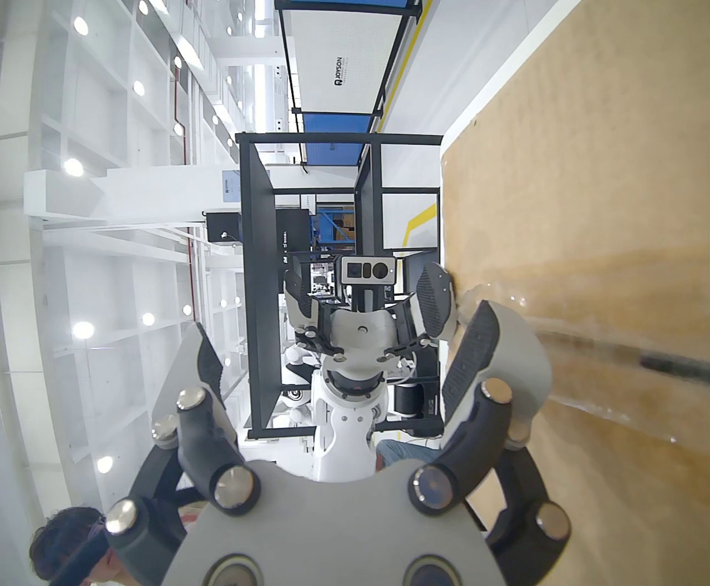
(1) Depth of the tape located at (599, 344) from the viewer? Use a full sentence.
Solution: The range from the camera to the tape located at (599, 344) is 7.9 cm.
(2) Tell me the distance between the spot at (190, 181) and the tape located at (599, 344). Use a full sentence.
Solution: A straight line from the spot at (190, 181) to the tape located at (599, 344) would be 327.7 cm long.
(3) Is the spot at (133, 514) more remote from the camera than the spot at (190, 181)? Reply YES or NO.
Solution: NO
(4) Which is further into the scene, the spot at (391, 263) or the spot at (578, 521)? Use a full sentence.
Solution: Of the spot at (391, 263) and the spot at (578, 521), the one farther from the camera is the spot at (391, 263).
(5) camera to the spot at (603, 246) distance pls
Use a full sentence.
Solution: Along the camera's viewing axis, the spot at (603, 246) is 7.5 cm out.
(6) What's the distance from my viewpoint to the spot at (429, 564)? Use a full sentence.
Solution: The spot at (429, 564) has a depth from the camera of 5.7 cm.
